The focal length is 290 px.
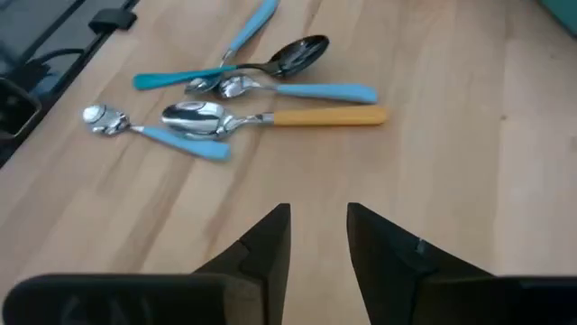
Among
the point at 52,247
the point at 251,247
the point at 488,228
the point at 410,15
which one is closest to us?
the point at 251,247

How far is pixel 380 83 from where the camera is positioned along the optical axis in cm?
26.9

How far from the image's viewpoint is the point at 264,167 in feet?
0.792

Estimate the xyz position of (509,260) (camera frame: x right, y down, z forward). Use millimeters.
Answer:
(144, 64, 191)

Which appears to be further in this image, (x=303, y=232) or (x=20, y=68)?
(x=20, y=68)

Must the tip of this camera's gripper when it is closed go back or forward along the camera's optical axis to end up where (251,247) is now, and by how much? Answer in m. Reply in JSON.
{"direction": "back", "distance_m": 0.039}

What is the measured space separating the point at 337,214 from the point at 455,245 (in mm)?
82

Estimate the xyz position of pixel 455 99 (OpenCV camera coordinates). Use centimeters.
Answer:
(14.3, -5.5, 25.1)

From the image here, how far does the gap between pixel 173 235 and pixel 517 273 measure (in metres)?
0.240

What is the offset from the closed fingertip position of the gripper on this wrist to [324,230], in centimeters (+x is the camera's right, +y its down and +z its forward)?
(1.4, 3.0, 10.4)

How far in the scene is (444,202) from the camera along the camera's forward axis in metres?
0.213

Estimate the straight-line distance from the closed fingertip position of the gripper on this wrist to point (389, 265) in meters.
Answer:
0.041

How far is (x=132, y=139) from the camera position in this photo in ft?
0.883

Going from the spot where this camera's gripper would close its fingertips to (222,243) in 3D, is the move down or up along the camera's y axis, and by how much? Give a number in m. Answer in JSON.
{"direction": "down", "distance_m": 0.040}

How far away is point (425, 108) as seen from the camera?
0.251m

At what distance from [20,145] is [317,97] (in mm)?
289

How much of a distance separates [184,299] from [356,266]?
7.0 centimetres

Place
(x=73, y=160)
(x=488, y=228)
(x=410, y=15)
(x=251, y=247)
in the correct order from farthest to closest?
(x=410, y=15) → (x=73, y=160) → (x=488, y=228) → (x=251, y=247)

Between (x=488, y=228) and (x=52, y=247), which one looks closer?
(x=488, y=228)

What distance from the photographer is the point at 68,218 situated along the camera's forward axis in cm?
23.9

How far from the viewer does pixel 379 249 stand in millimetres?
76

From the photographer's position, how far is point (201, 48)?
316mm

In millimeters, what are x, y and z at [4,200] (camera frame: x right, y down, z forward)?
(-250, 32, 253)

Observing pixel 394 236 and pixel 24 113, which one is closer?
pixel 394 236

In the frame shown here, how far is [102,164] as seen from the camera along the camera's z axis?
0.260m

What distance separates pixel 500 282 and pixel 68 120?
35.7 centimetres

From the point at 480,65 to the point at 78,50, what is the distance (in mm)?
428
